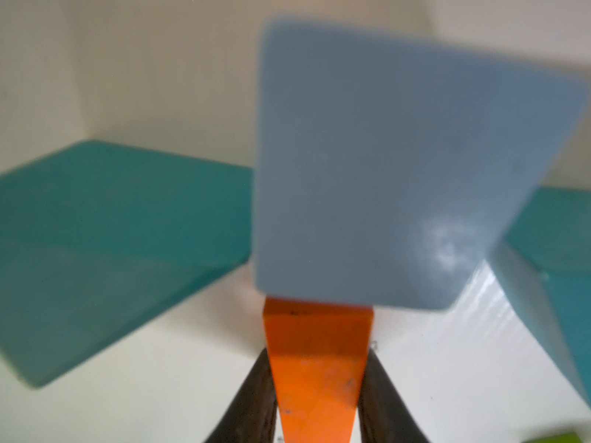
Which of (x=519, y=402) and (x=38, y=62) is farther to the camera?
(x=519, y=402)

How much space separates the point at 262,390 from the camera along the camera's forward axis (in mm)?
74

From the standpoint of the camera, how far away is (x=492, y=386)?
0.341 ft

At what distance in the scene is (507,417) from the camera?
0.120m

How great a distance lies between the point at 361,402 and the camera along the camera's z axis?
0.277 ft

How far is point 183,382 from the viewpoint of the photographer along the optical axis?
113 millimetres

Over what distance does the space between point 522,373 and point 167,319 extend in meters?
0.143

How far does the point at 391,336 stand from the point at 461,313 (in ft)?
0.081

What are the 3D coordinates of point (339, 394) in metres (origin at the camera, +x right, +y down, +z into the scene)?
(0.015, 0.053, 0.080)

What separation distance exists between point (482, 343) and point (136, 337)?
0.420 ft

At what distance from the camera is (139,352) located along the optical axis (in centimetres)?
10.1

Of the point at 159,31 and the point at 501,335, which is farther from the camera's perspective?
the point at 501,335

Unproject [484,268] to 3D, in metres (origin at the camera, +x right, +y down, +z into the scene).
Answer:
(0.056, 0.013, 0.069)

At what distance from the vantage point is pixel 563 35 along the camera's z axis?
3.9cm

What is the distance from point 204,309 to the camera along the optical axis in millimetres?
85

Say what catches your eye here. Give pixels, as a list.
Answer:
- teal wedge (98, 250)
- light-blue cube (386, 172)

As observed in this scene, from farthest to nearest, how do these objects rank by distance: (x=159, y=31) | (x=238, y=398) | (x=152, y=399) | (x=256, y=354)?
1. (x=152, y=399)
2. (x=256, y=354)
3. (x=238, y=398)
4. (x=159, y=31)

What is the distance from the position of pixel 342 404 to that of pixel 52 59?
0.109 meters
